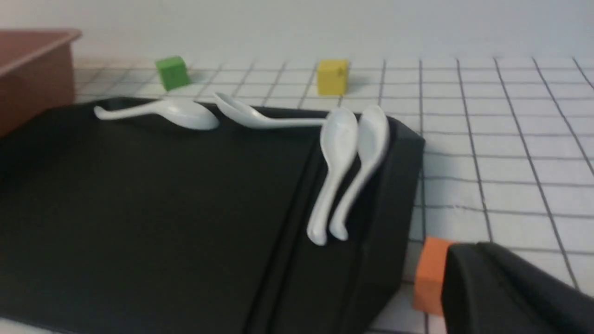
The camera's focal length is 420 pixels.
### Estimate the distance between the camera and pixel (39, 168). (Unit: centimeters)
The distance between the lens and pixel (39, 168) is 44.1 cm.

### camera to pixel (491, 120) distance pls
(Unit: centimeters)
Pixel (491, 120) appears at a camera distance of 43.1 cm.

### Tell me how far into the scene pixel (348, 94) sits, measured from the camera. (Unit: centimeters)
The distance from the camera to pixel (348, 94) comes out to 50.9 cm.

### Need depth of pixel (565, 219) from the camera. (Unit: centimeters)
The depth of pixel (565, 219) is 31.2 cm.

